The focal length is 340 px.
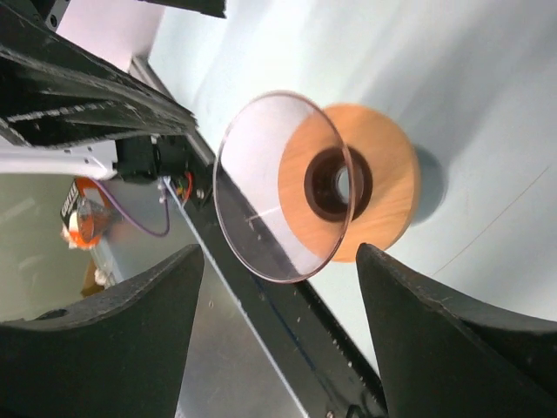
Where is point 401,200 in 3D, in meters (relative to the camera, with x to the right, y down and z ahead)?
(0.080, -0.007, 0.228)

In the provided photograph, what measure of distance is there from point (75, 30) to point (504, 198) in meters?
0.78

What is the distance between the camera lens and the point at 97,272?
0.98m

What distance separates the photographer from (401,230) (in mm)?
231

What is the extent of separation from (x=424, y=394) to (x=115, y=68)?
0.16m

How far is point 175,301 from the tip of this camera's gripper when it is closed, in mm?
52

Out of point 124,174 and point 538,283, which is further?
point 124,174

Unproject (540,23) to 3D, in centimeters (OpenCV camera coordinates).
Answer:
(21.7, -15.8, 28.3)

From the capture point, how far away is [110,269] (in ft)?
3.05

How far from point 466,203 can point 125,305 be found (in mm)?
332

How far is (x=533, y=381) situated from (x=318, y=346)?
0.44 m

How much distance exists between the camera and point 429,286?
0.309ft

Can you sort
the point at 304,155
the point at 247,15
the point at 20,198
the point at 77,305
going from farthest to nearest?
the point at 20,198
the point at 247,15
the point at 304,155
the point at 77,305

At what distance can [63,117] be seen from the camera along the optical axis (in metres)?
0.17

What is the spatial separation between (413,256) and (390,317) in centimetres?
28.6

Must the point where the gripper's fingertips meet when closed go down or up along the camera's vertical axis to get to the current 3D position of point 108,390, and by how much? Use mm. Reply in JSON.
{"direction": "down", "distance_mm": 21}

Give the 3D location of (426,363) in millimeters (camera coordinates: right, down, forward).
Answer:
(34, 36, 80)

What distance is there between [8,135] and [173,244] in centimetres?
55.6

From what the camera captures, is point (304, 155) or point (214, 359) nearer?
point (304, 155)

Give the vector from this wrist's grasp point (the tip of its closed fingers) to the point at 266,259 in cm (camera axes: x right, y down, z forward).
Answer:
(-1.0, 1.7, 9.3)

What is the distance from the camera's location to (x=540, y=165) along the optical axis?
28.9cm

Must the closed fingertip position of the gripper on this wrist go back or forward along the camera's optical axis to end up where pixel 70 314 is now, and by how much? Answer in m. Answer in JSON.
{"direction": "back", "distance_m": 0.075}

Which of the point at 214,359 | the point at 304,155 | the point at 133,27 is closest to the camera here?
the point at 304,155

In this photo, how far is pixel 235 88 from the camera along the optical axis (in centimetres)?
54.0

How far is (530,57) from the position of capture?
289 mm

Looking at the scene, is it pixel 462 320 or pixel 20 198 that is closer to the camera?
pixel 462 320

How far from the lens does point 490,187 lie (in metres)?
0.32
